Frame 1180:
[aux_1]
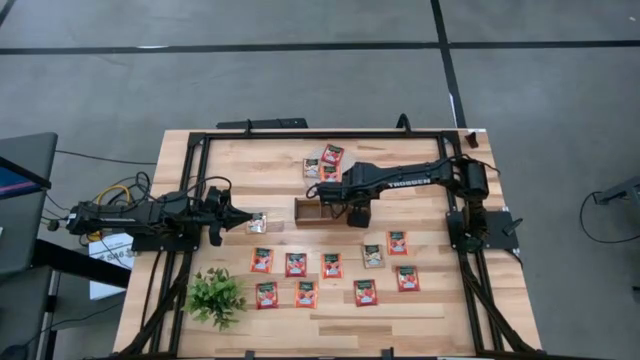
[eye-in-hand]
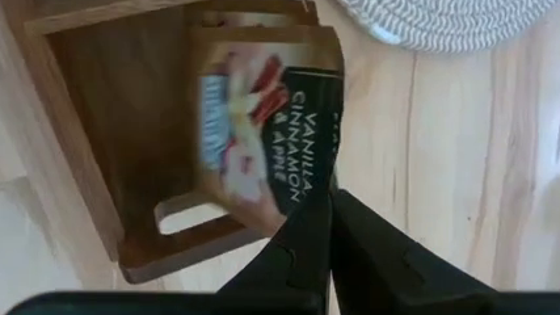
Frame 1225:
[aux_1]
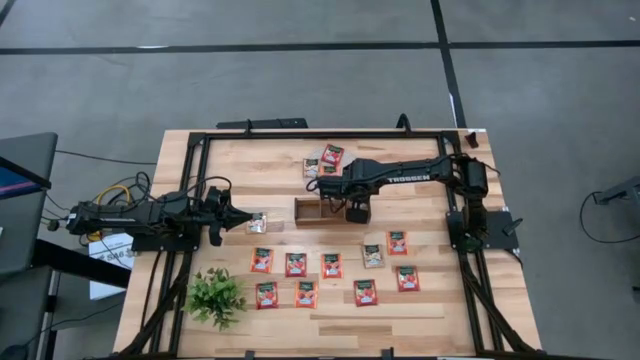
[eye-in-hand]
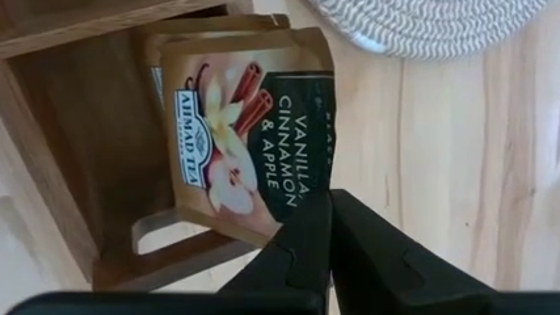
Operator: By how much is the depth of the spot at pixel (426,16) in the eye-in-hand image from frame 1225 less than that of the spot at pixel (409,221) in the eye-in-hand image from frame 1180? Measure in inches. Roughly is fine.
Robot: 3
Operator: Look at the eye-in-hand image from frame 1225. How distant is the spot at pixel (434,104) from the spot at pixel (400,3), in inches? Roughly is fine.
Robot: 3
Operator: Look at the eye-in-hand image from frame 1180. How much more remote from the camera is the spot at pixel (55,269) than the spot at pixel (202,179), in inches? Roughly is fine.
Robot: 2
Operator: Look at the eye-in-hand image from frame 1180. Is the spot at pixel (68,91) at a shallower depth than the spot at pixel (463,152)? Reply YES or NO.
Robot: YES
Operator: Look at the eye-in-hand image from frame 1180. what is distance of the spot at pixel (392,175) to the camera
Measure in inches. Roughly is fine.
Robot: 10
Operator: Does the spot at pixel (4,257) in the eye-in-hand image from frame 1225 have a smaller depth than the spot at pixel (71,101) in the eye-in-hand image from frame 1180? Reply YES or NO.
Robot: NO
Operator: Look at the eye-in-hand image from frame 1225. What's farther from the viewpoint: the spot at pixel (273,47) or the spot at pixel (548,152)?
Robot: spot at pixel (548,152)
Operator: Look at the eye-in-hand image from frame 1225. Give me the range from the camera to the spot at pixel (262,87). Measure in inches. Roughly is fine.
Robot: 5
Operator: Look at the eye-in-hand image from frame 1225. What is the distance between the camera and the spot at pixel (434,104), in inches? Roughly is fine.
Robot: 9
